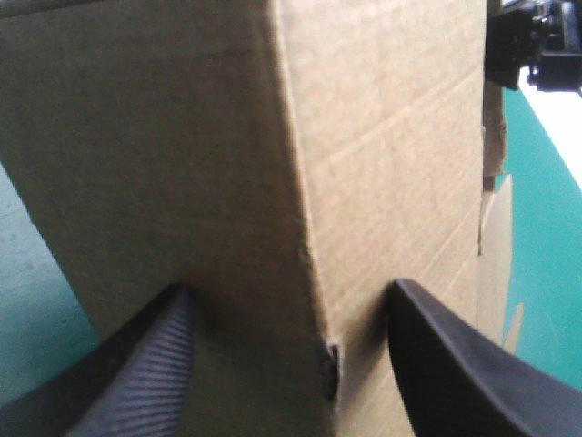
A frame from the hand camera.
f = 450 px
The distance between the lens and pixel column 376, row 244 is 0.110 m.
The distance between the lens and pixel column 128, row 137 is 0.103 m.
The distance between the lens and the box located at column 382, row 137 is 0.106 m.
The distance between the lens and pixel column 193, row 349 is 0.116 m.
The distance between the lens and pixel column 308, row 66 is 0.078 m.
The distance between the lens and pixel column 326, row 292 is 0.093 m.
Judging by eye, pixel column 164, row 238 is 0.112 m from the camera.
